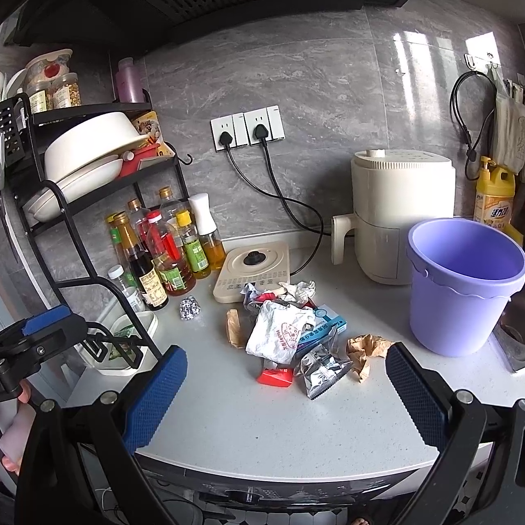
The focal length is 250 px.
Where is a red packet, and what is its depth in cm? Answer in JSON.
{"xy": [276, 376], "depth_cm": 33.1}
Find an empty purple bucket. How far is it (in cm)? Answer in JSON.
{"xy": [464, 287], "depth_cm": 22.9}
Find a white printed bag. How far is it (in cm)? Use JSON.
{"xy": [278, 332], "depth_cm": 38.1}
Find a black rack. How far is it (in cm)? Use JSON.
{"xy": [80, 245], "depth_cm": 27.2}
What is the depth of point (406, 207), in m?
0.388
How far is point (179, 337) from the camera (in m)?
0.467
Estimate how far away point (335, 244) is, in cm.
52.3
